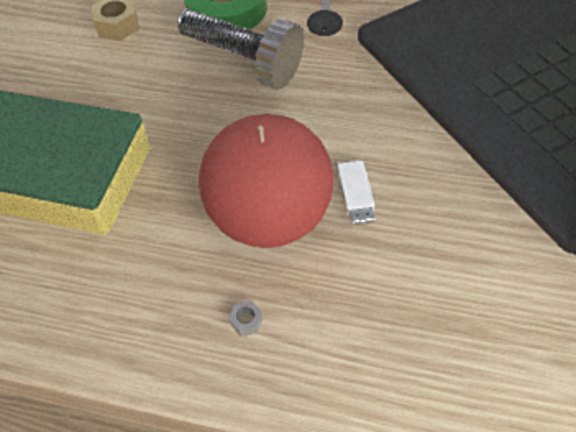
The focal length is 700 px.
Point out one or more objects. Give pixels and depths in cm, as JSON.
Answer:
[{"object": "bolt", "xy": [268, 48], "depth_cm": 45.8}, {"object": "key", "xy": [325, 17], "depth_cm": 53.2}, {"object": "nut", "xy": [115, 10], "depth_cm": 54.0}]

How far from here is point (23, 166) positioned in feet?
1.379

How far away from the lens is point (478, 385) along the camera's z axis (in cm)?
36.8

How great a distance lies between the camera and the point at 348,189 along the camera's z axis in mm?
431

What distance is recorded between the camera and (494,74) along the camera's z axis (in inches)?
18.76

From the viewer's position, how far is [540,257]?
1.341 feet

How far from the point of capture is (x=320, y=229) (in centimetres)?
42.6

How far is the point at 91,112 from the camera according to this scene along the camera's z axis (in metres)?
0.443

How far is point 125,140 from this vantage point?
42.9cm
